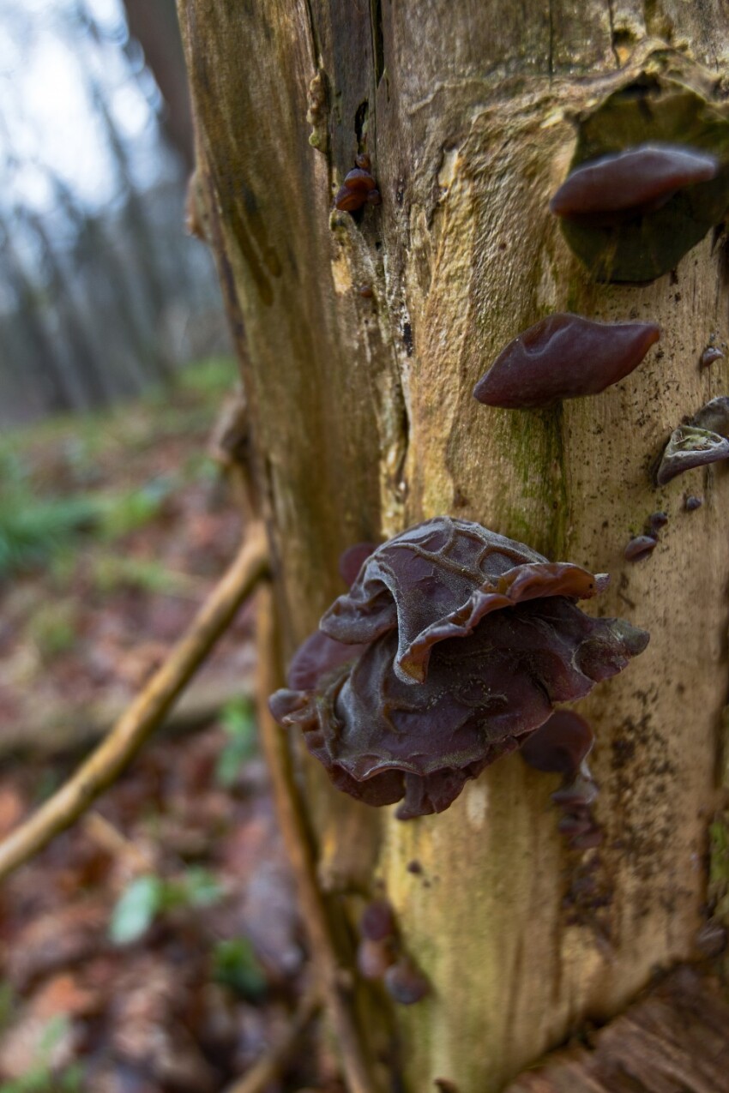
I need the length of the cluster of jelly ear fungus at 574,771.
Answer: 3.3 centimeters.
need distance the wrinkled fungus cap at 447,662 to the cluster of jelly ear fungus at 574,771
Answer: 5.5 centimeters.
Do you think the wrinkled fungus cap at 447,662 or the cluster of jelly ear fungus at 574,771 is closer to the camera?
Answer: The wrinkled fungus cap.
